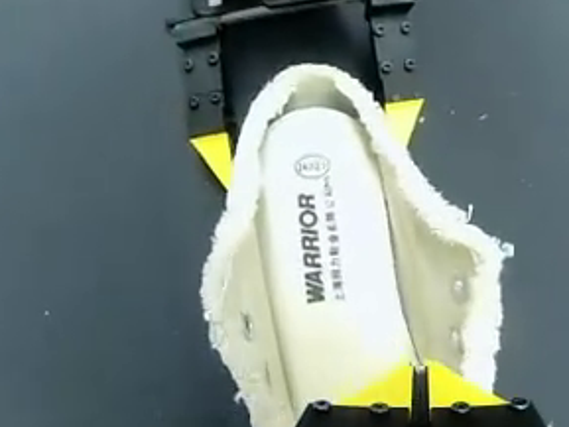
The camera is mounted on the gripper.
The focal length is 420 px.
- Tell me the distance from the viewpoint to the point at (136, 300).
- Around 217 mm
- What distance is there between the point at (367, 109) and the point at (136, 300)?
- Around 156 mm
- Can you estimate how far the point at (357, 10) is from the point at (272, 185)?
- Around 141 mm
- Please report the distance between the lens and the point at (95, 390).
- Around 207 mm
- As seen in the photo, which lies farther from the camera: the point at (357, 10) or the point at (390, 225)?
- The point at (357, 10)
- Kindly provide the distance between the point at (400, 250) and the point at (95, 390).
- Around 188 mm
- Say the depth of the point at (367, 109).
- Around 186 mm
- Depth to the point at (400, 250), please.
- Around 184 mm
